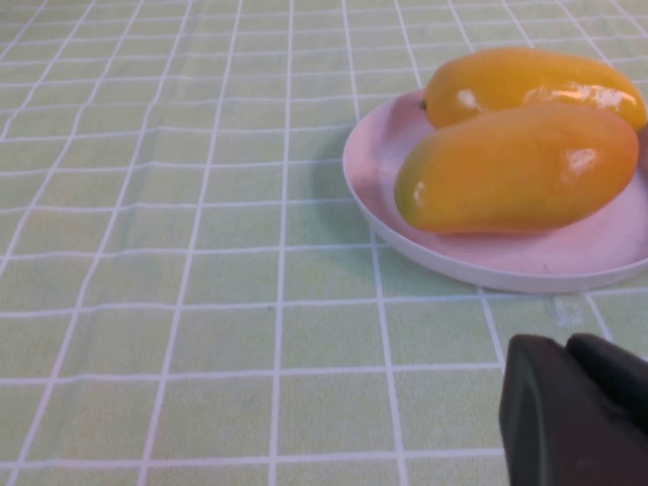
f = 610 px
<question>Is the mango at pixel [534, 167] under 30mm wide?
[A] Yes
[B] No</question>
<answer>B</answer>
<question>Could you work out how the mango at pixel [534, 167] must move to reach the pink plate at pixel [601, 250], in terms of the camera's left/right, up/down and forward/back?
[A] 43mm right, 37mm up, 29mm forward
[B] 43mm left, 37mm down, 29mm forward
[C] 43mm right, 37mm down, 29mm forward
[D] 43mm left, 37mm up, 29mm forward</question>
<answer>C</answer>
